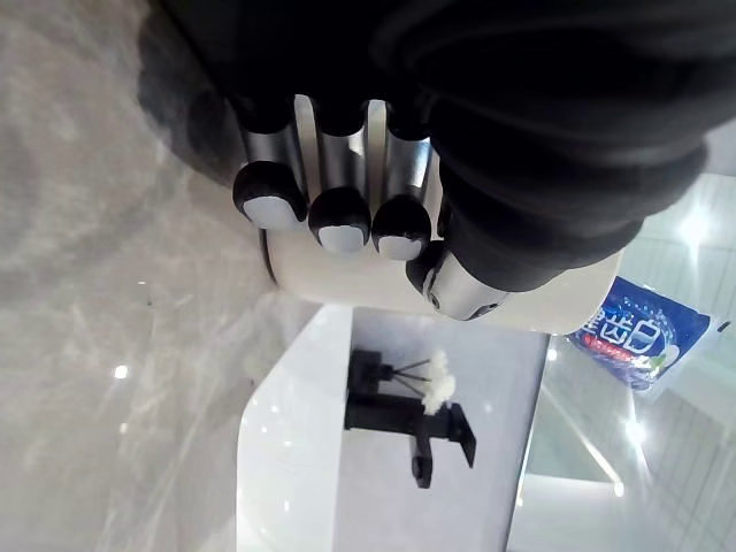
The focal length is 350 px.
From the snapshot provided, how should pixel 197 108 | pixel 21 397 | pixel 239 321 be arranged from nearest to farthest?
1. pixel 21 397
2. pixel 197 108
3. pixel 239 321

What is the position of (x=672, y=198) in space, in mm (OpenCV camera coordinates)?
(43, -13, 52)

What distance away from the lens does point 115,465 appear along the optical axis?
0.250 ft

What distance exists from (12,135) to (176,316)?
5.1cm

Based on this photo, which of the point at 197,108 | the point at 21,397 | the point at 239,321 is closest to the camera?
the point at 21,397

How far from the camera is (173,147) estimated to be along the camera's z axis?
0.267 ft

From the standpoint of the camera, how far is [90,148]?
0.201 feet

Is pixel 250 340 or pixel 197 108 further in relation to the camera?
pixel 250 340

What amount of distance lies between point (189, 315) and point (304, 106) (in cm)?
7.5

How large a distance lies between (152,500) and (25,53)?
0.316ft

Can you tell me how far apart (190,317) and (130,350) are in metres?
0.02

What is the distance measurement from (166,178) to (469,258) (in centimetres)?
7.2

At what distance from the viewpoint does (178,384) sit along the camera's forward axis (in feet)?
0.31

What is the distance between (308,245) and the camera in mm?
133

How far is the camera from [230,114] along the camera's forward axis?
0.336ft

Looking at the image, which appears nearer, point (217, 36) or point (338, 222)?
point (217, 36)

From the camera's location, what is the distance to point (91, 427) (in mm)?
69

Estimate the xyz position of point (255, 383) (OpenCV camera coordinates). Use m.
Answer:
(-0.052, 0.041, 0.144)

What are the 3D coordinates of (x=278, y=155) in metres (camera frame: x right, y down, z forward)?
(-0.028, -0.035, 0.094)

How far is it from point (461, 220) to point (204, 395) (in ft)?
0.30

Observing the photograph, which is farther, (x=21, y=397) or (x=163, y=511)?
(x=163, y=511)

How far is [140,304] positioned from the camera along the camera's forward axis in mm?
78

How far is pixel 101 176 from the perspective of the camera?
0.06m
